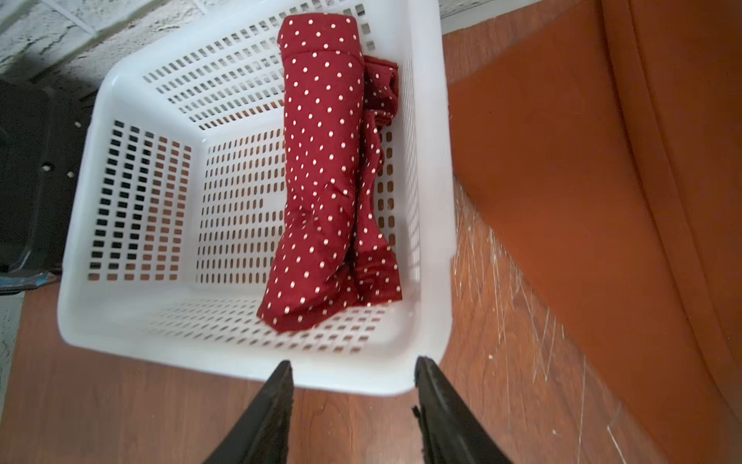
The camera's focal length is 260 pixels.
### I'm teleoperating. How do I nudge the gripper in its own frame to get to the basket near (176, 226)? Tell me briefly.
You'd move 22.6 centimeters left, 4.8 centimeters down and 21.7 centimeters forward.

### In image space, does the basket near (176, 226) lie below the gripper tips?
No.

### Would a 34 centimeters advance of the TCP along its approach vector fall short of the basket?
No

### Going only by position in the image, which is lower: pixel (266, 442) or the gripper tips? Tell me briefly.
Pixel (266, 442) is lower in the image.

